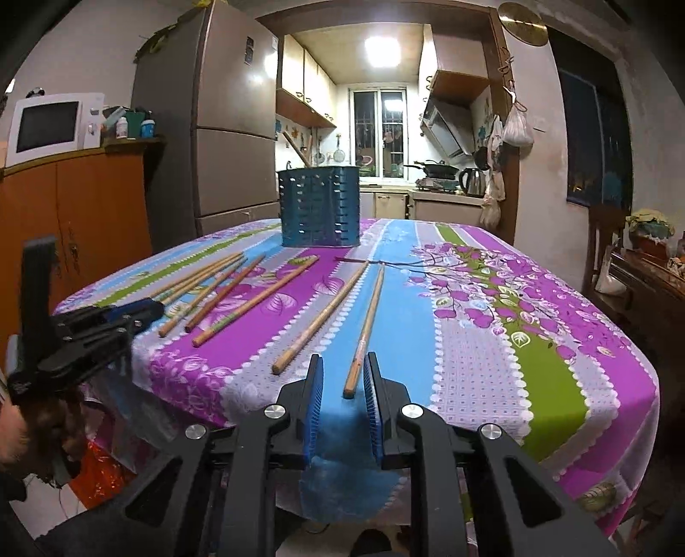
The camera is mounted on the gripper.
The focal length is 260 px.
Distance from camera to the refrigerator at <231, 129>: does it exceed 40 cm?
Yes

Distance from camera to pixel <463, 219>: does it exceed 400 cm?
No

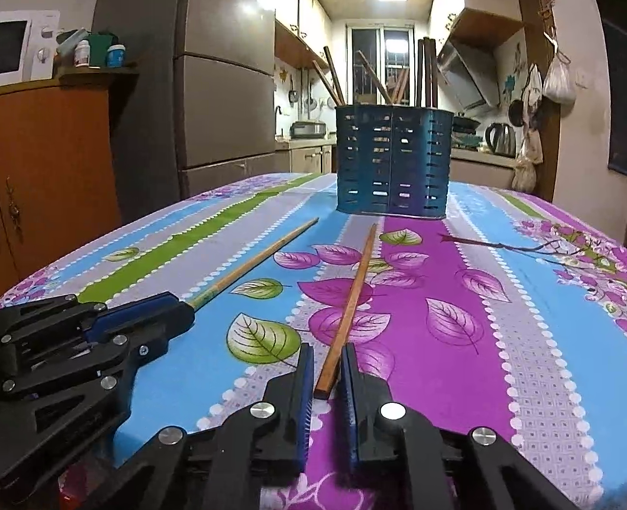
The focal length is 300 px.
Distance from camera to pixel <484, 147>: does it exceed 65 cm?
Yes

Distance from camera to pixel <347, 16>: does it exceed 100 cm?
Yes

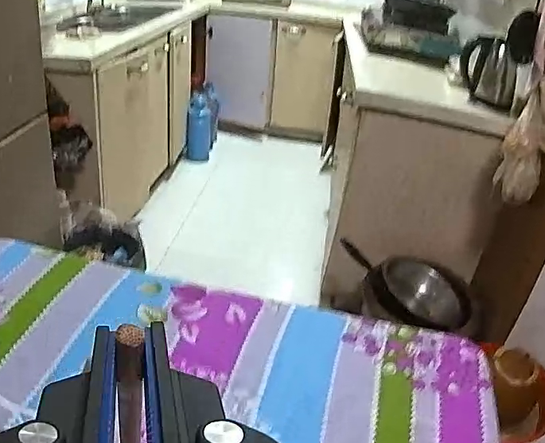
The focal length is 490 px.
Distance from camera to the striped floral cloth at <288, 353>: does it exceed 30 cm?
Yes

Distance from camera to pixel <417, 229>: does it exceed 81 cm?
Yes

